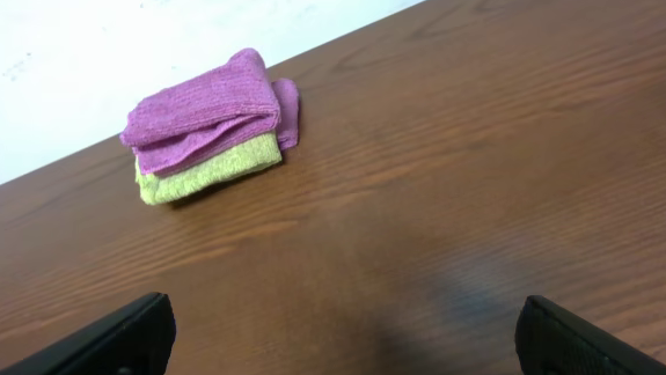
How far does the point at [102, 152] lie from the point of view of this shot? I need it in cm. approx. 59.2 cm
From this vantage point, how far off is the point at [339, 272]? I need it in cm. approx. 27.7 cm
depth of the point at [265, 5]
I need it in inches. approx. 22.4 in
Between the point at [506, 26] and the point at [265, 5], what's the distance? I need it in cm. approx. 34.7 cm
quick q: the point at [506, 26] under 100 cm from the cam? yes
